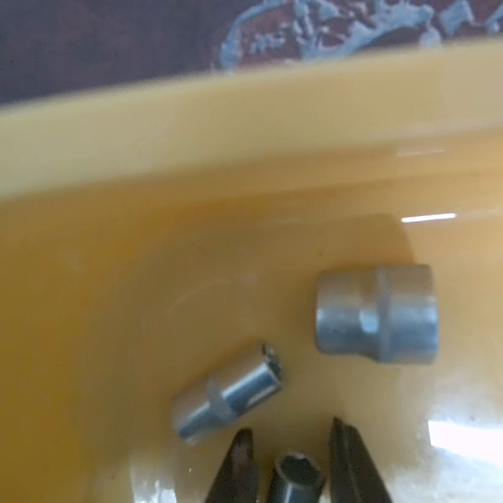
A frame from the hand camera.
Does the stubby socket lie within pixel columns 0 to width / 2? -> No.
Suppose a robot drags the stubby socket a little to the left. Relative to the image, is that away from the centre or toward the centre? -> Toward the centre.
